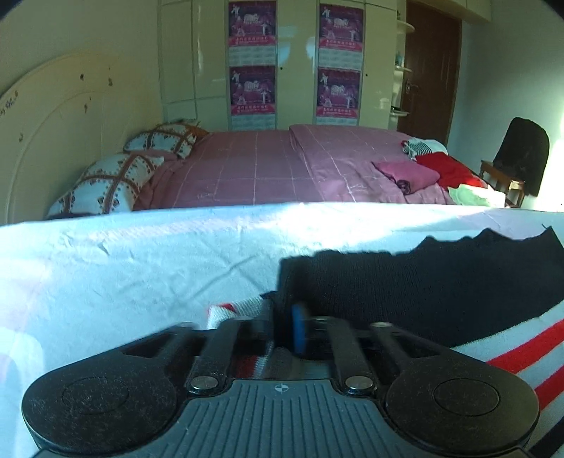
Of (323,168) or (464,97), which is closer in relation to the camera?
(323,168)

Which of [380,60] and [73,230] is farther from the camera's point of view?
[380,60]

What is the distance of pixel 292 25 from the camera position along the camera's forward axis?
1.69 meters

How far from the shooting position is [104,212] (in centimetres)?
69.1

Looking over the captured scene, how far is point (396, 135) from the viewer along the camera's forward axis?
5.295ft

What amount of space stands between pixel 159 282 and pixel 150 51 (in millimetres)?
2254

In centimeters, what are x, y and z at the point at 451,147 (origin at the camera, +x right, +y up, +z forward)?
(236.6, 129.2, 293.3)

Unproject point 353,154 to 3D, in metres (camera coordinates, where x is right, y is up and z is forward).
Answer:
(0.344, 0.410, 1.181)

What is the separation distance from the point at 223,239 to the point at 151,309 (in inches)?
3.58

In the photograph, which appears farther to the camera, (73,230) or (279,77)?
(279,77)

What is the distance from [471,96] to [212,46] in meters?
3.01

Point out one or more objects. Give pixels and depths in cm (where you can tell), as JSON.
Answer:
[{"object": "pink bed", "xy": [268, 165], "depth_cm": 120.7}, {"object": "chair", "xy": [522, 158]}, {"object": "small knitted garment", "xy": [423, 282]}, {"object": "white sheet", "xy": [123, 268], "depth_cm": 20.1}]

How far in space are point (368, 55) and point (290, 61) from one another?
28.83 inches

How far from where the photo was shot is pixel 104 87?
99.1 cm

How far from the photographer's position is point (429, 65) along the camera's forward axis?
2.28 m

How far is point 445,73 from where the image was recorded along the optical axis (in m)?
2.32

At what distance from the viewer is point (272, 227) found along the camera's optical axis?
25.0cm

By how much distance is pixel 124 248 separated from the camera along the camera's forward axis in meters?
0.22
